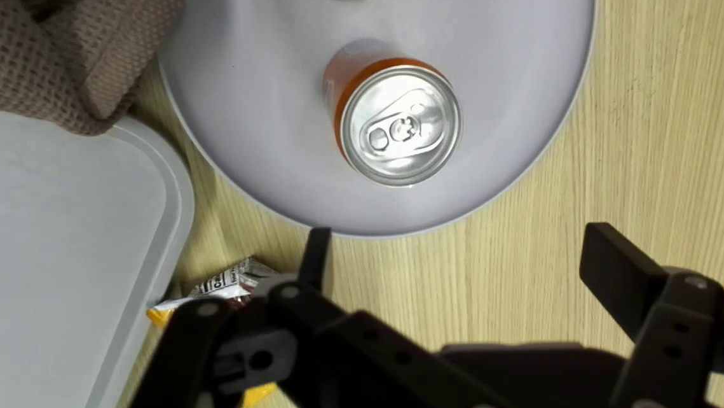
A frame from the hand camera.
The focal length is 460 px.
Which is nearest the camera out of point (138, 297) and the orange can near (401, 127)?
the orange can near (401, 127)

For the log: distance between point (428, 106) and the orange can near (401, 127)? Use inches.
0.6 inches

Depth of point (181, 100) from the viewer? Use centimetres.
27.0 centimetres

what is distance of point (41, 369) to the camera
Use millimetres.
333 millimetres

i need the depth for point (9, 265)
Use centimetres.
30.1 centimetres

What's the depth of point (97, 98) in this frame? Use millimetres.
227 millimetres

